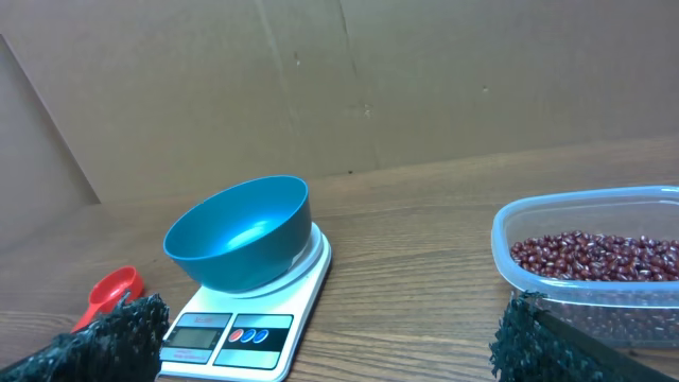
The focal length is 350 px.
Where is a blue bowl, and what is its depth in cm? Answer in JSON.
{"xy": [210, 244], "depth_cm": 43.5}
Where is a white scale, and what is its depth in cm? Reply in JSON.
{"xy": [231, 339], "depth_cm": 33.3}
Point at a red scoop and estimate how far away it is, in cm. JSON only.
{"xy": [123, 279], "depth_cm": 49.0}
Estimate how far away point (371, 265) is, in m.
0.41
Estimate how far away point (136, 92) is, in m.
0.72
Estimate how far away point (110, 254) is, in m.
0.63
